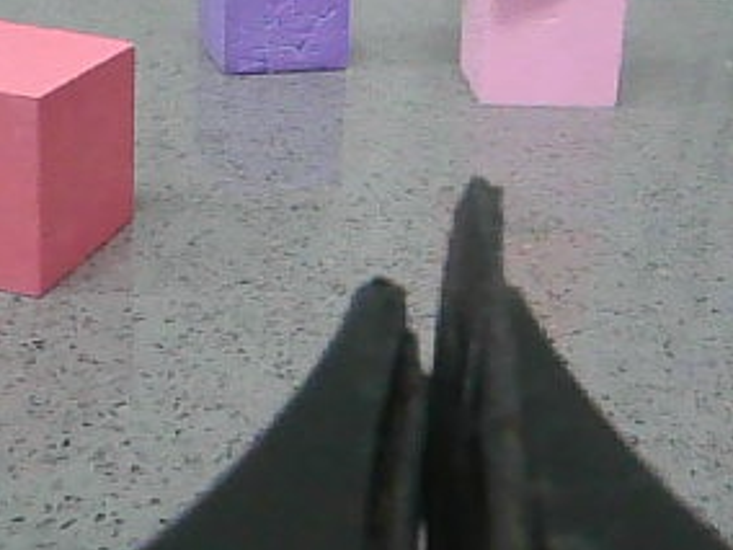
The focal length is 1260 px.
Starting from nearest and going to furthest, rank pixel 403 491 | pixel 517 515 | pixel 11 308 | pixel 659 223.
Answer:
pixel 517 515
pixel 403 491
pixel 11 308
pixel 659 223

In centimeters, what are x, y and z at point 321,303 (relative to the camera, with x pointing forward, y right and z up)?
(37.8, -1.3, -0.8)

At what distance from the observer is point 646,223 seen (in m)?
0.440

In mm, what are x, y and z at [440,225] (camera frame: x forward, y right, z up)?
(431, 25, 16)

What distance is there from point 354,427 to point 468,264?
0.111 feet

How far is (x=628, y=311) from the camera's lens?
0.380 metres

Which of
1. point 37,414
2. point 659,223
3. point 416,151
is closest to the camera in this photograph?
point 37,414

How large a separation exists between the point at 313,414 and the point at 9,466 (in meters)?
0.220

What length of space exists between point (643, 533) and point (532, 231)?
354mm

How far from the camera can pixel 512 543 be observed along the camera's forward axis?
0.080 metres

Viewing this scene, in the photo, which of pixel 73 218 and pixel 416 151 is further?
pixel 416 151

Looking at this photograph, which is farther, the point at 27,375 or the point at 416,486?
the point at 27,375

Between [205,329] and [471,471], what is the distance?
10.61 inches

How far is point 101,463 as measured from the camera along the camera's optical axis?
30.4cm

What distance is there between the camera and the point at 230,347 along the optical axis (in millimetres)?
353

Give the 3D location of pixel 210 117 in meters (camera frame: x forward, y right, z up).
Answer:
(0.520, -0.064, 0.064)

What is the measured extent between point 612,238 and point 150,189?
0.161m

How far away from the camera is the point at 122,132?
40.2 centimetres

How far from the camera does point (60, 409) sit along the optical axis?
32.3cm

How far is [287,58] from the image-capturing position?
57.7cm

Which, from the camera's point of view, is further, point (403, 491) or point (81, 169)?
point (81, 169)

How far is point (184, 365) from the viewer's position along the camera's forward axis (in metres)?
0.344

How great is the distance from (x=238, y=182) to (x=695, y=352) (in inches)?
7.06
